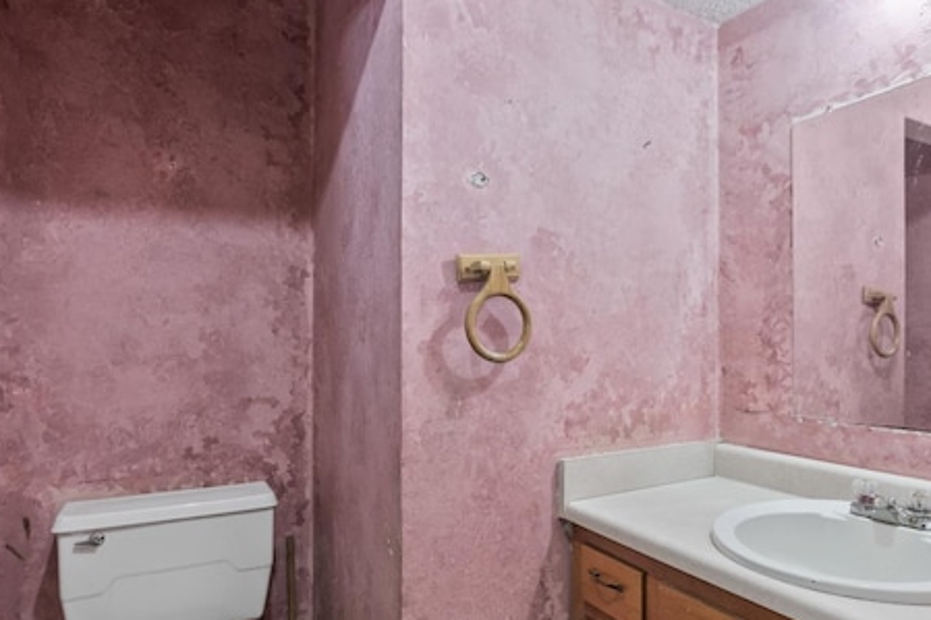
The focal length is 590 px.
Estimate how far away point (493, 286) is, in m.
1.352
